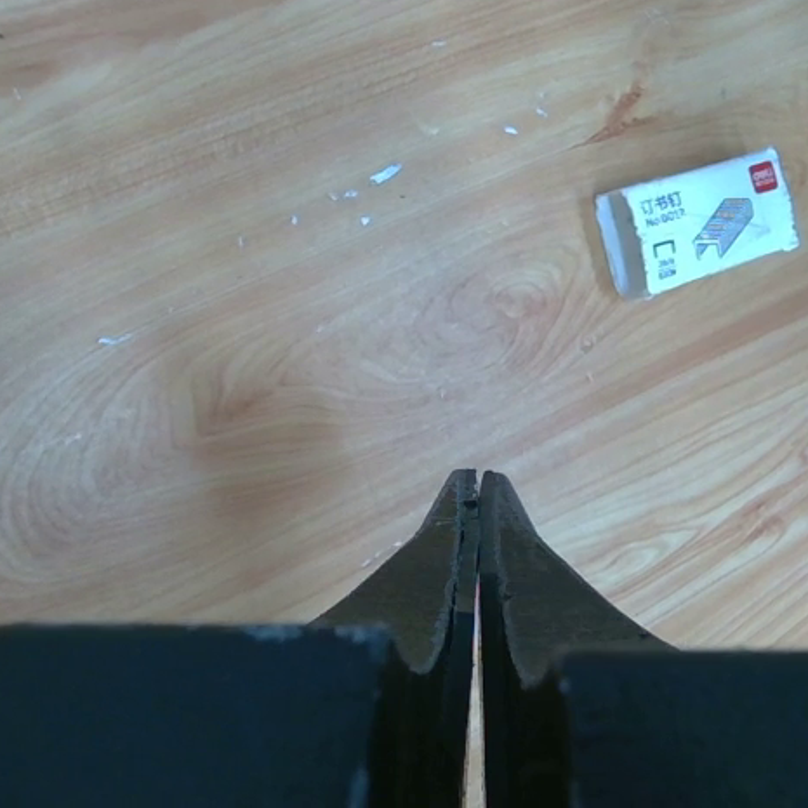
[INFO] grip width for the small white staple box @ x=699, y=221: 2.9 cm
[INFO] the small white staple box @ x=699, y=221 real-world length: 5.6 cm
